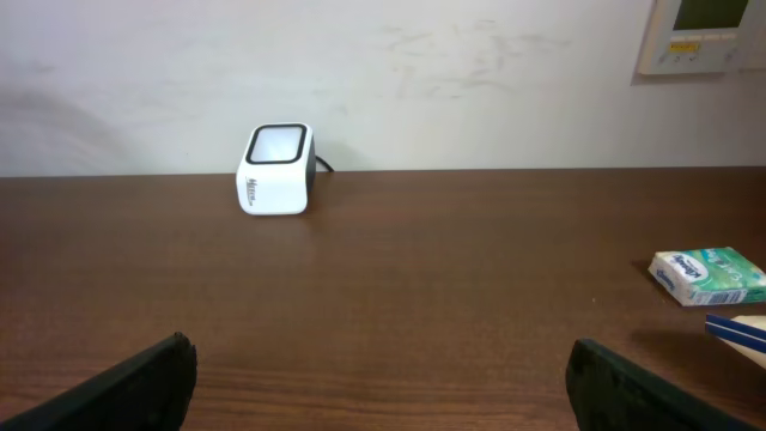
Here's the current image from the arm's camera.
What's the along-axis gap between the gripper tips and the small green pack?
(A) 12 inches
(B) 8 inches
Answer: B
Need the left-right offset of the small green pack wrt the fingertips.
(A) left by 11 inches
(B) right by 11 inches
Answer: B
